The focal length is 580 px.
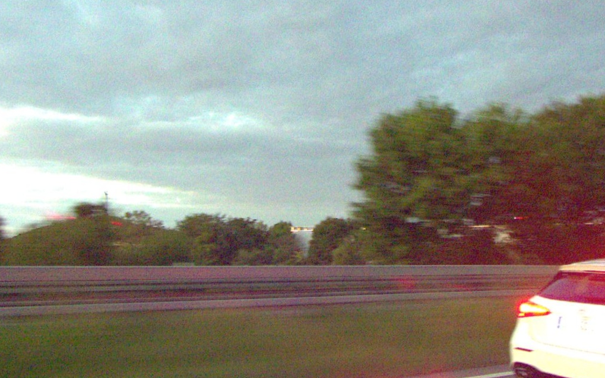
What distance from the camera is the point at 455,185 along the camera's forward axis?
94.9ft

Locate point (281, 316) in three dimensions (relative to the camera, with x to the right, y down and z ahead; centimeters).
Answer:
(-33, 184, 861)

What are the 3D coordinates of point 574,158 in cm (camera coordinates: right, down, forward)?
(1483, -154, 3345)

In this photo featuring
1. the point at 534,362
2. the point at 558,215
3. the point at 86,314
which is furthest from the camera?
the point at 558,215

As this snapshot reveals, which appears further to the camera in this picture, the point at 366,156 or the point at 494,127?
the point at 366,156

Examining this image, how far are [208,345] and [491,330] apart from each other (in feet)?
11.4

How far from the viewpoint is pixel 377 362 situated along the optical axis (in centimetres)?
681

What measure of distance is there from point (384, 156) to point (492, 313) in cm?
2488

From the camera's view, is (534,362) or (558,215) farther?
(558,215)

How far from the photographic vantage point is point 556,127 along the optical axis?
34.3m

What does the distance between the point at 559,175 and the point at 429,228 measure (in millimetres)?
7475

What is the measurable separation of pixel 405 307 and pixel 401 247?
59.4 feet

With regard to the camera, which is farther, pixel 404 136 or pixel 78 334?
pixel 404 136

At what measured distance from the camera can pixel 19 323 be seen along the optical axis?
22.3ft

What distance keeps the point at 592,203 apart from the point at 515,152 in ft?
29.7

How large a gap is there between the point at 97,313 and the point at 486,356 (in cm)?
465

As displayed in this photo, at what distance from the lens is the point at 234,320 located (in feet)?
26.3

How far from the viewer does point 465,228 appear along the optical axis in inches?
1199

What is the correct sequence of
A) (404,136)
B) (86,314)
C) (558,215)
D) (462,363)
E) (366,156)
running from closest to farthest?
(462,363), (86,314), (404,136), (366,156), (558,215)

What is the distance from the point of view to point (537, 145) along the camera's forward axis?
28911mm

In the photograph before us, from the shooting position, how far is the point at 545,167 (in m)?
30.3

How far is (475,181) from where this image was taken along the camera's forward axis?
88.9 feet

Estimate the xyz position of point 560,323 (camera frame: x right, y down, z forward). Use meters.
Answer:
(1.93, 0.98, 4.45)
